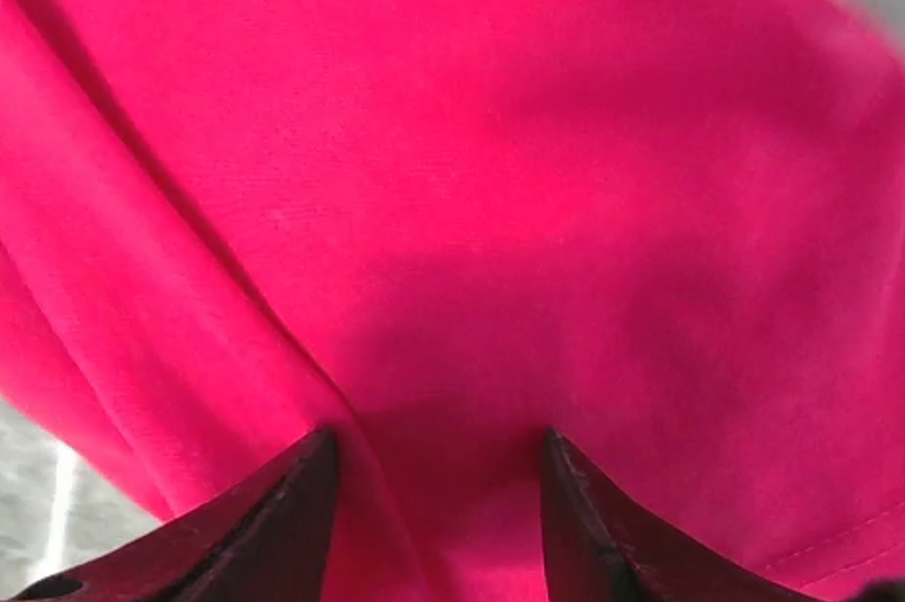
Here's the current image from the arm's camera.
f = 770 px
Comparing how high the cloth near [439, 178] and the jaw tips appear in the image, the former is higher.
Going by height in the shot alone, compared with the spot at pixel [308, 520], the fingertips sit higher.
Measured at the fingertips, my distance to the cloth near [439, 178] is 5cm.
